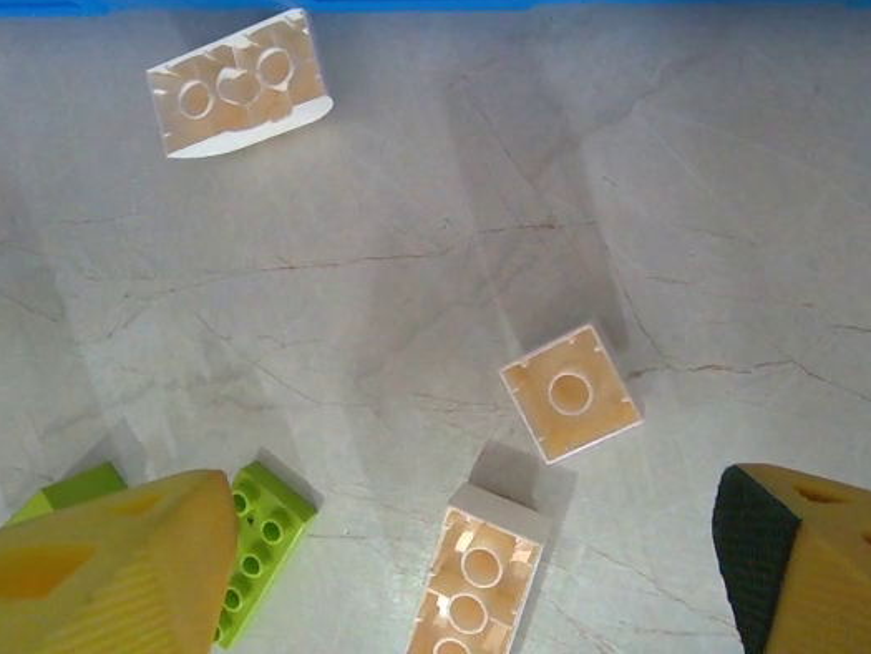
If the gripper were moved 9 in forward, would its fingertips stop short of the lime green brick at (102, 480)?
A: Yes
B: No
B
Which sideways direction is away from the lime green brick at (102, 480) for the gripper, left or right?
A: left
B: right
B
